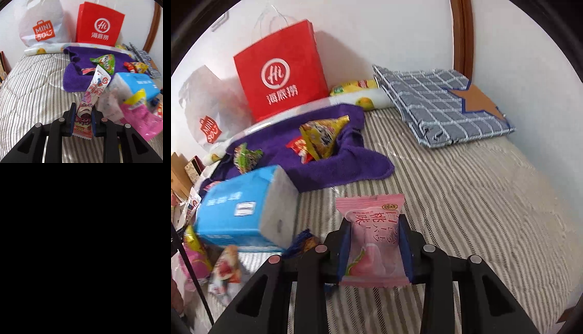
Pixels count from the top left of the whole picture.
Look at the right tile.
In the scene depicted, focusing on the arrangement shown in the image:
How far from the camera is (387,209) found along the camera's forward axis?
126mm

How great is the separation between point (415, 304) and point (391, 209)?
8.7 cm

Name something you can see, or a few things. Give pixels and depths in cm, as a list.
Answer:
- red packet (298,146): 23.2 cm
- yellow triangular packet (322,136): 18.9 cm
- pink peach snack packet (374,236): 11.2 cm
- folded checked cloth (444,103): 28.6 cm

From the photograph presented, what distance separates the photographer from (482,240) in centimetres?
12.5

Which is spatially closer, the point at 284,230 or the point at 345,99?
the point at 284,230

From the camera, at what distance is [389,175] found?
0.649ft

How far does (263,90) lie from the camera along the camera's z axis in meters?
0.294

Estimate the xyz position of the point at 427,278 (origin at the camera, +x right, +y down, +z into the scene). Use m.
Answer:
(0.027, 0.050, 0.065)

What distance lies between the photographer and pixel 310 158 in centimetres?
21.9

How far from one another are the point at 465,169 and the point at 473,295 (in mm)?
184

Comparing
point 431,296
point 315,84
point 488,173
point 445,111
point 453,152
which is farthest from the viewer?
point 315,84

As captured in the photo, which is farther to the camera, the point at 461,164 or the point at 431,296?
the point at 461,164

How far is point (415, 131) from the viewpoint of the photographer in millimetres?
254

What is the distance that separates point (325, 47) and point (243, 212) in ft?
1.565

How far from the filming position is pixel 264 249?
0.407 feet

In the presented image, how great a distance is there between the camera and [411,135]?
10.52 inches

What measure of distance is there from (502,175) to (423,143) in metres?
0.140

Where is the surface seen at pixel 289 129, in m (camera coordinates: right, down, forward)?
(-0.197, -0.114, 0.318)
